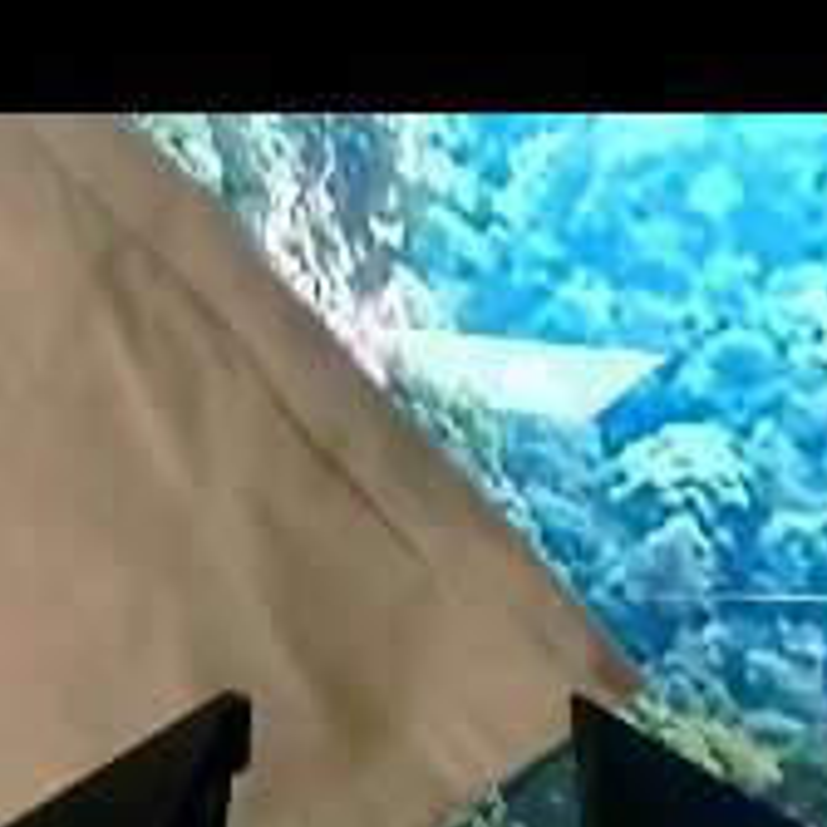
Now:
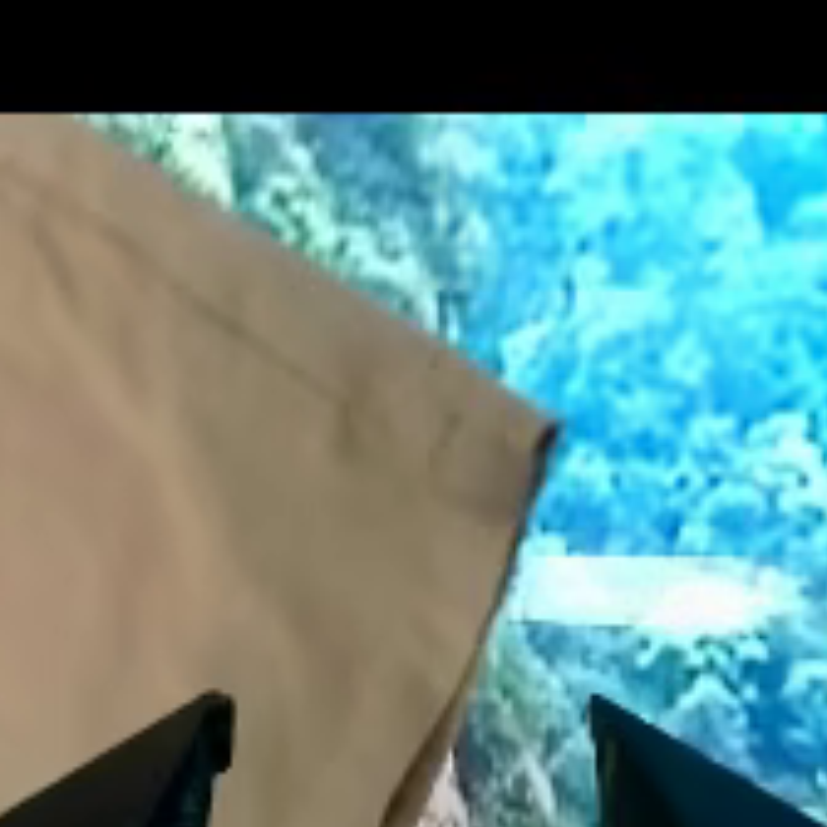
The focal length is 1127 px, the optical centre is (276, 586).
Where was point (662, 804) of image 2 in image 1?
on the gripper
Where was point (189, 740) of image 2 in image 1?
on the gripper
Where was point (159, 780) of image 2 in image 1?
on the gripper
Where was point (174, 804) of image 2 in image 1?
on the gripper
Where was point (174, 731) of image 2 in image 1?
on the gripper
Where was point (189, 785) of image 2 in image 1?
on the gripper
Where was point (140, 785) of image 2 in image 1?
on the gripper
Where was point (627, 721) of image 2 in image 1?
on the gripper
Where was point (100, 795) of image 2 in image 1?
on the gripper
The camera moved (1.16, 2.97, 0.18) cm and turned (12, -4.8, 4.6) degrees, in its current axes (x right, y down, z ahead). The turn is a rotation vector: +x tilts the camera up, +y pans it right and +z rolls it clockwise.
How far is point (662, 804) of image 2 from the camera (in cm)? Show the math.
Same point in image 1: it moves with the camera, so can't triangulate
Depth by eye ≈ 13.1 cm
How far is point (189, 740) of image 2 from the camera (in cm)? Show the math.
Same point in image 1: it moves with the camera, so can't triangulate
Depth by eye ≈ 14.7 cm
